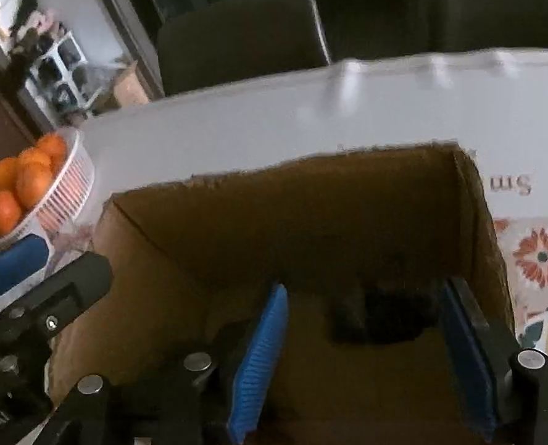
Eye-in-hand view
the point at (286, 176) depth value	20.4 centimeters
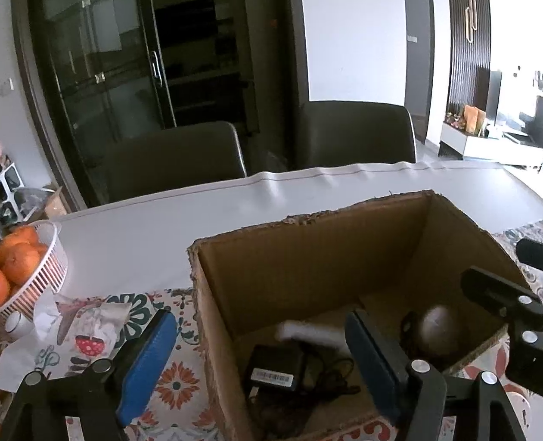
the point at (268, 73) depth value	136.5 centimeters
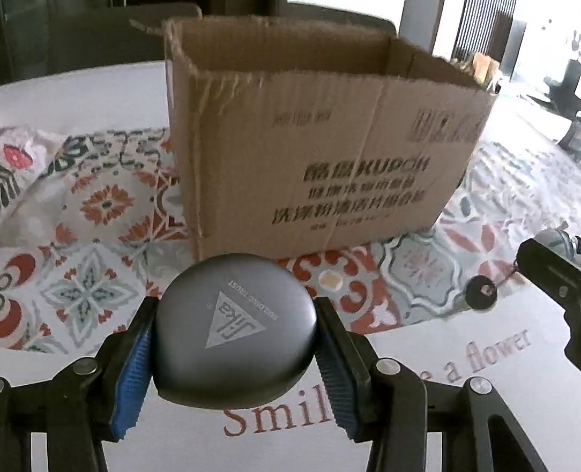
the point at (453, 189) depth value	27.2 centimeters
